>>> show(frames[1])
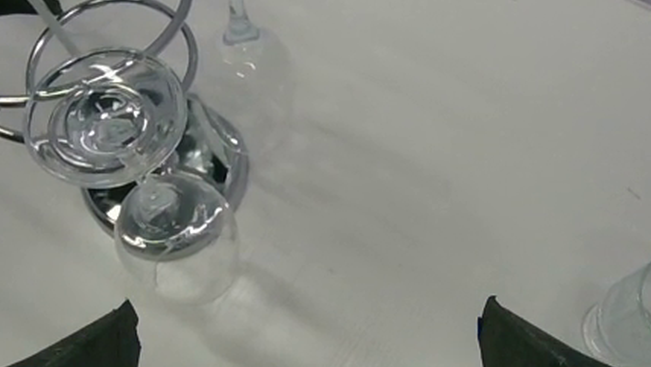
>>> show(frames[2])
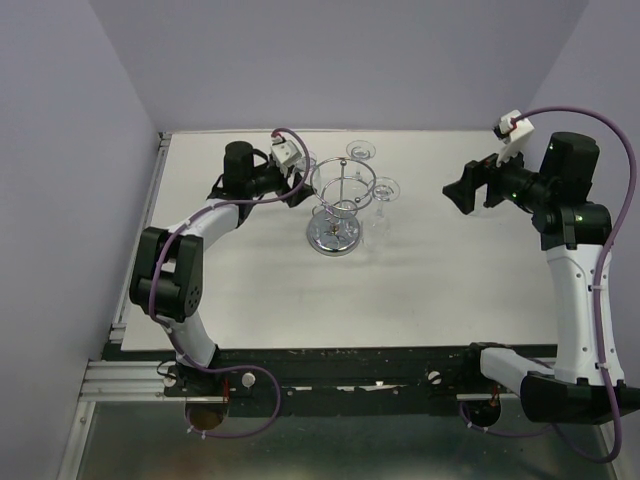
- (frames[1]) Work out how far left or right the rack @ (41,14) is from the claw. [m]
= left by 0.173
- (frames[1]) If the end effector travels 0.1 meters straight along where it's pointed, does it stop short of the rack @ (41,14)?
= yes
